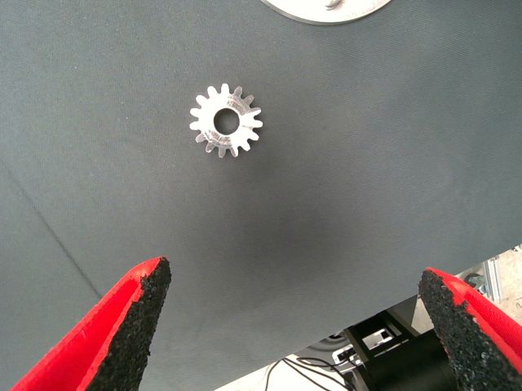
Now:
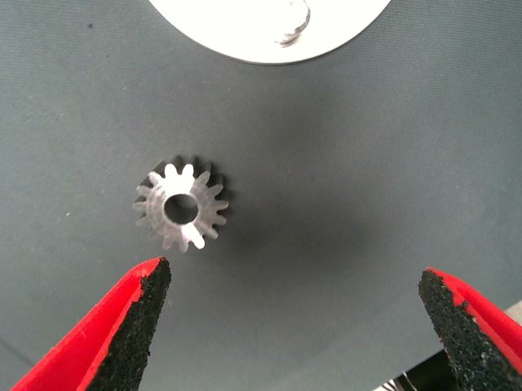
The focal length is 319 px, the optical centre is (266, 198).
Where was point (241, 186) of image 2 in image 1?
[269, 121]
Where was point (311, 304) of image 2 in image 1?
[306, 235]
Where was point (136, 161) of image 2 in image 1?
[192, 85]
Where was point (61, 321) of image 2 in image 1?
[98, 211]
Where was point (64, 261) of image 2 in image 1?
[114, 157]
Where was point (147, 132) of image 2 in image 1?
[205, 63]
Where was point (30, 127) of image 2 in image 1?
[116, 40]
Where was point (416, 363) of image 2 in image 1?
[383, 307]
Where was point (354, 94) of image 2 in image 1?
[366, 66]
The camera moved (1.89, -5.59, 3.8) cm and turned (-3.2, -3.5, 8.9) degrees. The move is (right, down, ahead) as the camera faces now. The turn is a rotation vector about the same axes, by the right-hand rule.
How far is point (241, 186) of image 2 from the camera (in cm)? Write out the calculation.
In image 1: (269, 121)
Lens distortion: small
Without the rotation = (269, 121) rotated by (3.2, 3.5, -8.9) degrees = (275, 101)
Shift in y = 101 - 186 = -85 px
Pixels from centre = 101 - 198 = -97 px
Depth = (focal length * move down - pixels from centre * move ahead) / shift = (319 * (-5.59) - (-97) * 3.8) / (-85) = (-1783.21 - (-368.6)) / (-85) = -1414.61 / (-85) = 16.6 cm
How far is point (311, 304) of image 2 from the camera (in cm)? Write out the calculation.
In image 1: (306, 235)
Lens distortion: small
Without the rotation = (306, 235) rotated by (3.2, 3.5, -8.9) degrees = (330, 209)
Shift in y = 209 - 304 = -95 px
Pixels from centre = 209 - 198 = 11 px
Depth = (focal length * move down - pixels from centre * move ahead) / shift = (319 * (-5.59) - 11 * 3.8) / (-95) = (-1783.21 - 41.8) / (-95) = -1825.01 / (-95) = 19.2 cm
